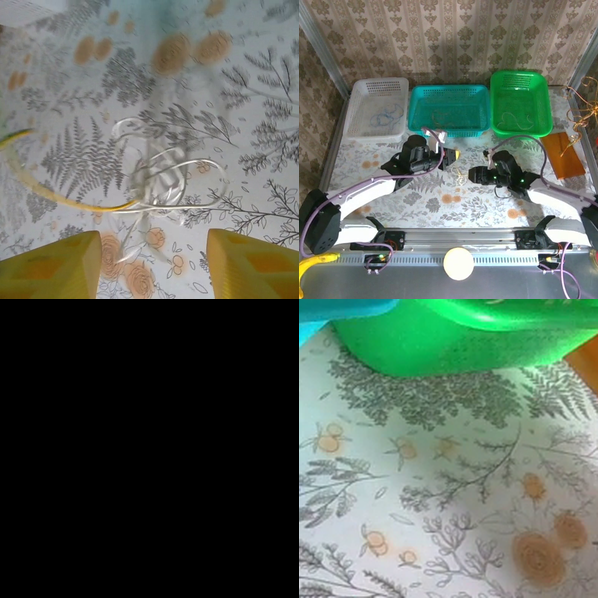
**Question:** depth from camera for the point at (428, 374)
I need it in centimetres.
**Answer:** 39.3 centimetres

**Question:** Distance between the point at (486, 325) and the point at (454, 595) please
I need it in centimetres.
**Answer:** 14.3 centimetres

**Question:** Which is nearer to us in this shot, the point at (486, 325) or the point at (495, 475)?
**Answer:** the point at (486, 325)

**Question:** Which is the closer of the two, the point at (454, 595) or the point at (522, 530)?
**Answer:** the point at (454, 595)

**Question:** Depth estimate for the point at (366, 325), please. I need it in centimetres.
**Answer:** 34.7 centimetres

